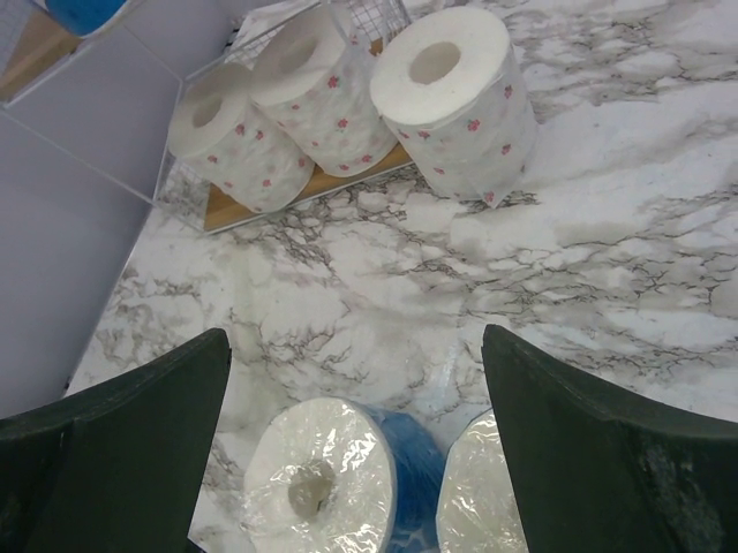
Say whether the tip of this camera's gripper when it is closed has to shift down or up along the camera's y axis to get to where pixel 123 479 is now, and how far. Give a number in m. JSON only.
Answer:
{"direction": "down", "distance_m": 0.019}

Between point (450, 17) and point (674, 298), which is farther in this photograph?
point (450, 17)

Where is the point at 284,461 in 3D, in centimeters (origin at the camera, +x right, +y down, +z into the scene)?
(-5.6, 11.6, 28.6)

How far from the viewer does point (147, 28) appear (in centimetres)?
67.8

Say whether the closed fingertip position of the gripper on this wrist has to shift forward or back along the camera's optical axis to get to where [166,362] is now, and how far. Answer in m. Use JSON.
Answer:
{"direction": "back", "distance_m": 0.039}

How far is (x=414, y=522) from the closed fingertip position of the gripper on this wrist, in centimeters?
17.2

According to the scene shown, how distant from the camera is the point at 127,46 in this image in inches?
25.92

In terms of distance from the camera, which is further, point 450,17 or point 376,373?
point 376,373

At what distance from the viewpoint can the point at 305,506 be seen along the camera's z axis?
0.268 meters

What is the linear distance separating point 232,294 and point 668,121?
45.0cm

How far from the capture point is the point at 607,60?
1.301 ft

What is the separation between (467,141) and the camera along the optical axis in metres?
0.335

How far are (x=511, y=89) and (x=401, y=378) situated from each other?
240 millimetres

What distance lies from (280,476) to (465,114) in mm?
269

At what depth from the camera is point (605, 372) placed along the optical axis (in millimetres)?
309

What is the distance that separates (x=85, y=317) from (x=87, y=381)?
0.340ft

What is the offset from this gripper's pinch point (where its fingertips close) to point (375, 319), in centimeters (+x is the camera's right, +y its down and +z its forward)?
(0.9, 1.8, 26.6)

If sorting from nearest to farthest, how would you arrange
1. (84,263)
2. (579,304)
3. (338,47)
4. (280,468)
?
(280,468)
(579,304)
(338,47)
(84,263)

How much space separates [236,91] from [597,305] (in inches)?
14.55

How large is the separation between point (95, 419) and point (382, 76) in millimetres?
338

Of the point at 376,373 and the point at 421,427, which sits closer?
the point at 421,427

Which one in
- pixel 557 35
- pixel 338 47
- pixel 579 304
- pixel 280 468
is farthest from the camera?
pixel 557 35

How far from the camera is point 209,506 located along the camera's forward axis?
1.409 ft

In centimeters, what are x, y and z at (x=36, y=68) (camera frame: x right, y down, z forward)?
(-26.9, -16.8, 35.8)

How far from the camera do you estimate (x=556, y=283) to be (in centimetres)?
34.8

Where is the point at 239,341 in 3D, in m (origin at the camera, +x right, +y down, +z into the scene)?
(-0.143, 0.068, 0.487)

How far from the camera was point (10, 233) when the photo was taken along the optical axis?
57.7cm
